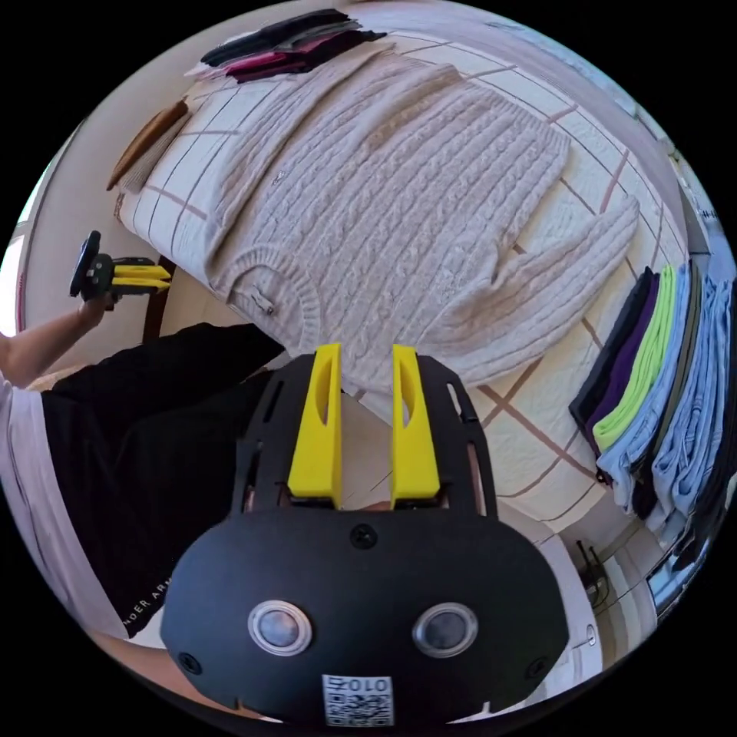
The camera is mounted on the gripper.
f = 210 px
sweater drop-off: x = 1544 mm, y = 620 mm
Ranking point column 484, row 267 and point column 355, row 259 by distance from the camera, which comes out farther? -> Point column 355, row 259
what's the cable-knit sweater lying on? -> it's lying on a bed with a white cover that has a pattern of crossing lines.
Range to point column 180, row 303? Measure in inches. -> About 41 in
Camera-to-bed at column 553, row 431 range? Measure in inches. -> About 9 in
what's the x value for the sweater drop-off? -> the x value for the sweater drop-off is 1544 mm.
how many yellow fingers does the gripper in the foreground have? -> two
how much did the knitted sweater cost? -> i can't tell what it cost from the photo.
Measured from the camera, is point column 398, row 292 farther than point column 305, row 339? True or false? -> False
